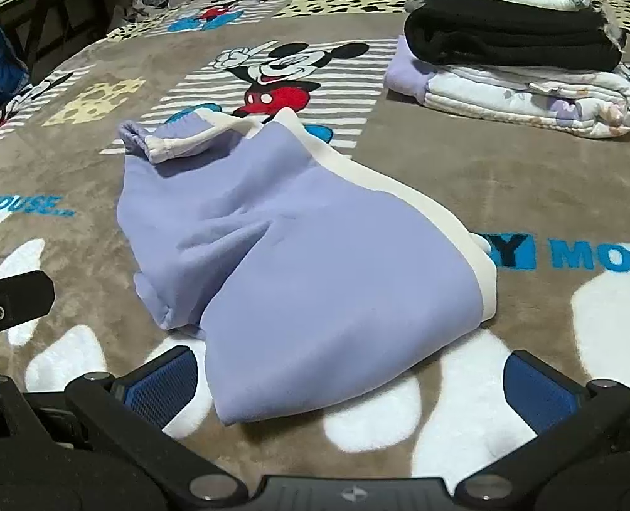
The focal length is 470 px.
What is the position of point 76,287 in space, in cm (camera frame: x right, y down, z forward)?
(-18.7, 2.6, 33.2)

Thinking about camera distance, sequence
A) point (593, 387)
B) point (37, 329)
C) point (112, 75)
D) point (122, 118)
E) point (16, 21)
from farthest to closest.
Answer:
point (16, 21) → point (112, 75) → point (122, 118) → point (37, 329) → point (593, 387)

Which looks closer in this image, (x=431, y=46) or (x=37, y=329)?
(x=37, y=329)

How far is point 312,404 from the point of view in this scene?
0.226 m

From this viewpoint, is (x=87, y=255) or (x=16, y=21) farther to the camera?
(x=16, y=21)

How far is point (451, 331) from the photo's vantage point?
24.1 cm

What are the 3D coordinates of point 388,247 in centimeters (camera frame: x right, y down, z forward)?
(4.1, -0.4, 25.9)

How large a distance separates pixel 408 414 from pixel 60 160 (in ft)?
1.593

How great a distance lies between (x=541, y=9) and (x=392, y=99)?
0.626 ft

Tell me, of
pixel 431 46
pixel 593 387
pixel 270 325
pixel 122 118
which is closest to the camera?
pixel 593 387

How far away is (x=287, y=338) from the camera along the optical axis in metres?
0.231

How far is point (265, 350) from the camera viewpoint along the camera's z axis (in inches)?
8.99

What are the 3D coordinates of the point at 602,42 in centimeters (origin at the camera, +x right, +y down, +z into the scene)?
(25.7, -19.2, 33.1)

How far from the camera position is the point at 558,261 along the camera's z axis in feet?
0.918

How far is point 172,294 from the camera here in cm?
26.0

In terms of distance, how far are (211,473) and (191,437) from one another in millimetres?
203

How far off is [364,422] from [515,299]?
0.391ft

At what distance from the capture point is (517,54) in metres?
0.372

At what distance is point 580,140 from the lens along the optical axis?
37.3cm

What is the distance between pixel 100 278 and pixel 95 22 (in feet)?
7.005

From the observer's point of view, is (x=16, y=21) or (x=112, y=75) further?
(x=16, y=21)

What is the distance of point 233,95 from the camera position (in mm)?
537

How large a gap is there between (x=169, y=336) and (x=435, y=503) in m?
0.260
